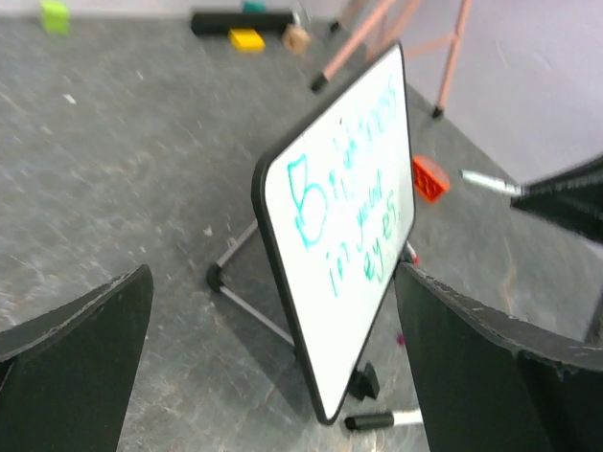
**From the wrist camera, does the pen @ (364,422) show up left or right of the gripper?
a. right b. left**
a.

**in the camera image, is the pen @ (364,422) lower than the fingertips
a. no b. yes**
b.

